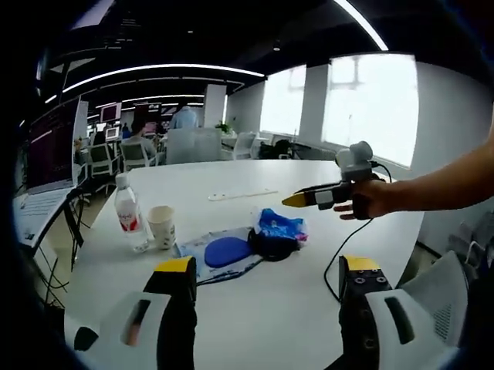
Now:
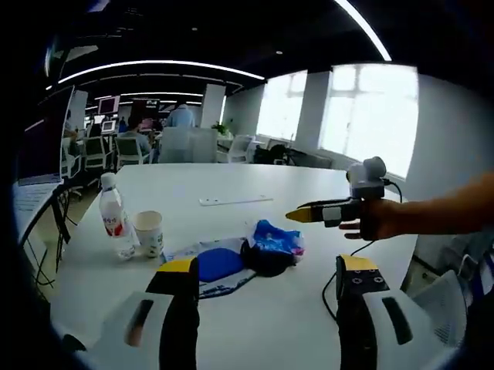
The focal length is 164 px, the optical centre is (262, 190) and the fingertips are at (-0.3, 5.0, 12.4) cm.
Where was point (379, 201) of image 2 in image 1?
[367, 182]
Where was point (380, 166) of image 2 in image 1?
[366, 150]
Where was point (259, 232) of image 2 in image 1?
[264, 219]
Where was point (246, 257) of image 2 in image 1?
[253, 244]
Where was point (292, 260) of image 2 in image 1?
[296, 245]
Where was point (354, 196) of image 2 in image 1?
[344, 180]
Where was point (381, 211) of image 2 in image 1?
[370, 192]
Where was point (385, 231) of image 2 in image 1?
[376, 210]
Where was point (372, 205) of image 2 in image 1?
[361, 186]
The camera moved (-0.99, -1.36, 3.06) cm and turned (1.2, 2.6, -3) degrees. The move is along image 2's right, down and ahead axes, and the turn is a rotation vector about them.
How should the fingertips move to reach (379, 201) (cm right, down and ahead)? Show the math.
Same point in image 1: (367, 182)
Lens distortion: too large to triangulate
Estimated depth: about 22.7 cm
Right of the camera: about 19.8 cm
Down from the camera: about 1.9 cm
Offset = (right, down, depth) - fingertips = (19.8, 1.9, 22.7) - (-0.3, 5.0, 12.4) = (20.1, -3.1, 10.3) cm
Would closing now pinch that exact spot? no
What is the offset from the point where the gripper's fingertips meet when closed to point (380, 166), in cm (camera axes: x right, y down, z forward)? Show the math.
Same point in image 1: (366, 150)
Lens distortion: too large to triangulate
Estimated depth: about 22.1 cm
Right of the camera: about 19.6 cm
Down from the camera: about -3.9 cm
Offset = (right, down, depth) - fingertips = (19.6, -3.9, 22.1) - (-0.3, 5.0, 12.4) = (19.9, -8.9, 9.7) cm
Would closing now pinch that exact spot? no
